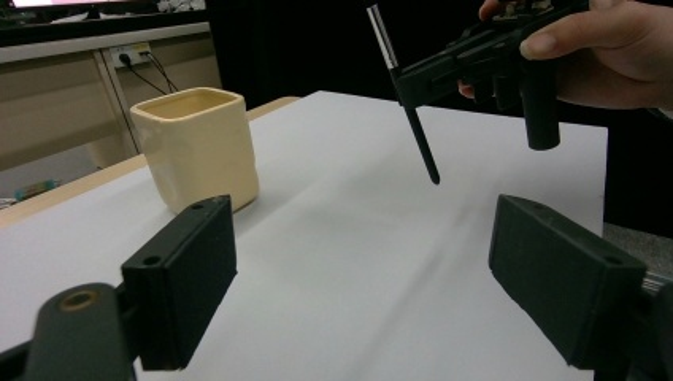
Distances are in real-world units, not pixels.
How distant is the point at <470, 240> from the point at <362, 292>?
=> 11.4 cm.
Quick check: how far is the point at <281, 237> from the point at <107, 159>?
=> 192.7 cm.
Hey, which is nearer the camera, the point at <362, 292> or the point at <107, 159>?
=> The point at <362, 292>.
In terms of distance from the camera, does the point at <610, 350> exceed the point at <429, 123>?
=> No.
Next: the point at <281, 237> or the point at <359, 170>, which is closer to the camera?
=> The point at <281, 237>.
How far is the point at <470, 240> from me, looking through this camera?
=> 30.2 cm.
